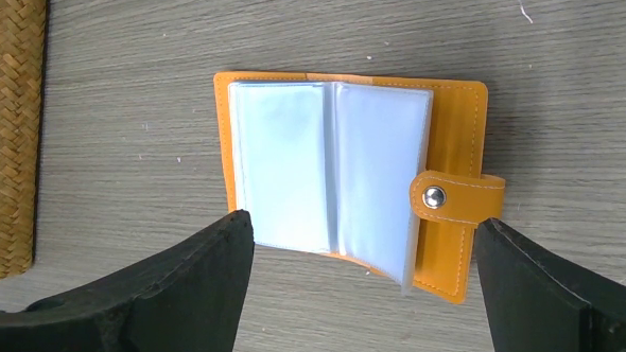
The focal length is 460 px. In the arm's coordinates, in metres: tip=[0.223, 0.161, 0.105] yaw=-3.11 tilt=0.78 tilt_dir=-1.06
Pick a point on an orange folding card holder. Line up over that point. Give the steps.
Orange folding card holder: at (474, 189)
Where the gripper would land: (414, 192)
Gap right in the image ≈ 0.024 m
Gap up in the image ≈ 0.002 m
Image right, in the arm's axes = (cos(yaw), sin(yaw)) = (cos(-3.11), sin(-3.11)) = (-1.000, -0.032)
Image up, in the arm's axes = (-sin(yaw), cos(yaw)) = (0.032, -1.000)
Move = gap right × image right + gap up × image up = 0.024 × (-1.000, -0.032) + 0.002 × (0.032, -1.000) = (-0.024, -0.003) m
Goal = tip + move = (0.223, 0.161) + (-0.024, -0.003) = (0.199, 0.158) m
Length of the move = √((-0.024)² + (-0.003)²) = 0.024 m
Lined up to begin with (within 0.02 m)? 0.024 ≥ 0.02, so no
